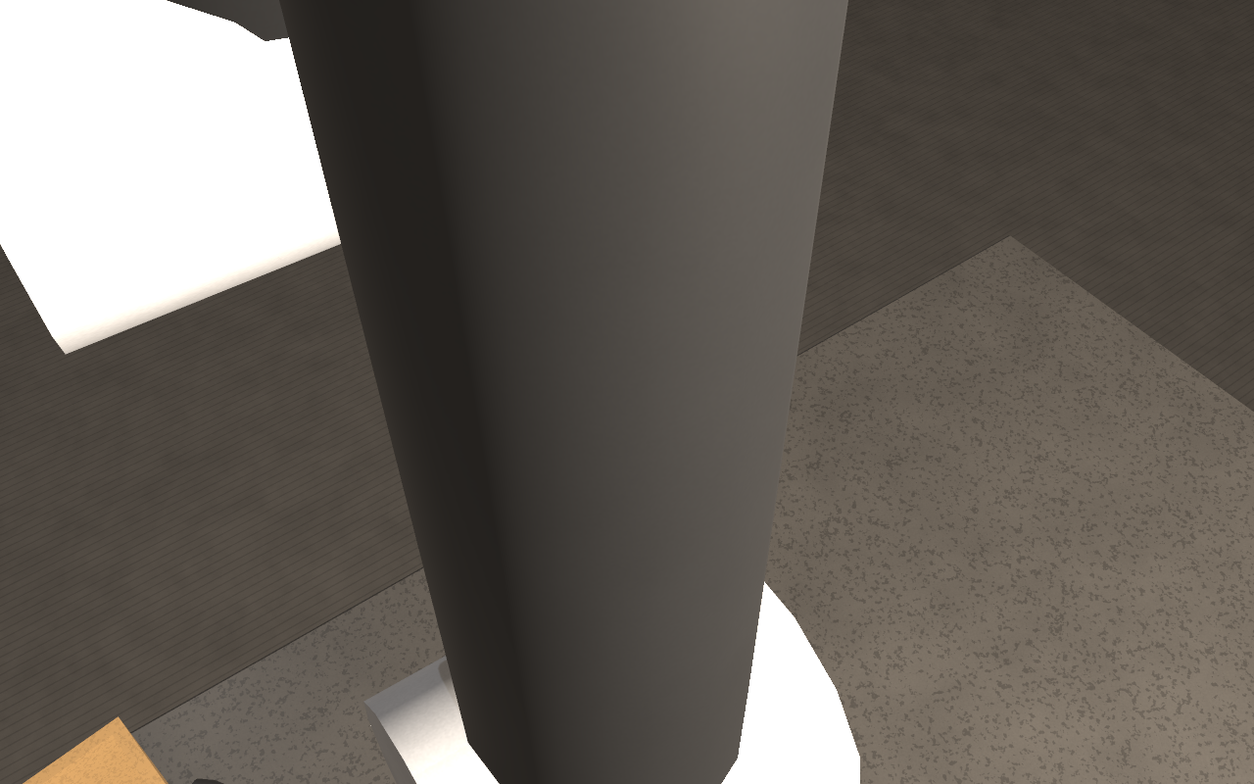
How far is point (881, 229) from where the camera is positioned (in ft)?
6.444

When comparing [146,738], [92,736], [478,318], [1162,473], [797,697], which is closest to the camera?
[478,318]

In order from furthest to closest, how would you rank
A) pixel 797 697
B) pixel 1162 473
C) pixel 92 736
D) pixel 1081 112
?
pixel 1081 112, pixel 1162 473, pixel 92 736, pixel 797 697

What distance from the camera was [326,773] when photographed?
47.7 cm

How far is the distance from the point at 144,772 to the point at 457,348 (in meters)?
0.329

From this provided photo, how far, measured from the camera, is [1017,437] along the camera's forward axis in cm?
59.2

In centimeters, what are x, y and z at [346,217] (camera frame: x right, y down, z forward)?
(-3.3, -2.1, 13.8)

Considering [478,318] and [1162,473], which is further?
[1162,473]

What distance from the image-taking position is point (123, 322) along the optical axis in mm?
176

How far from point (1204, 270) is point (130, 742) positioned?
74.46 inches

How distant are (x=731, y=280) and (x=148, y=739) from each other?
0.441 meters

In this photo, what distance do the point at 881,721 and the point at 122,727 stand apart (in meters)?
0.297

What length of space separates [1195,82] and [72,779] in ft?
7.736

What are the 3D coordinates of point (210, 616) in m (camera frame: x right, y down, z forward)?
(-0.530, 0.286, 1.482)

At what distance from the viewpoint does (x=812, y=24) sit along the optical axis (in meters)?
0.117

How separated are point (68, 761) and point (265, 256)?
30.4 cm

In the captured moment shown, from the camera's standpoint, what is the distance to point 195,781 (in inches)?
18.33

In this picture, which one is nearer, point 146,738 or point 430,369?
point 430,369

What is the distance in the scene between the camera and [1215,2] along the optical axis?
2.428m

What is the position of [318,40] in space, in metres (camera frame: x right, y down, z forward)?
(-0.031, -0.035, 0.117)

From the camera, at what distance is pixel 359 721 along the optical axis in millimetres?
492

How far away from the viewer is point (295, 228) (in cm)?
17.3
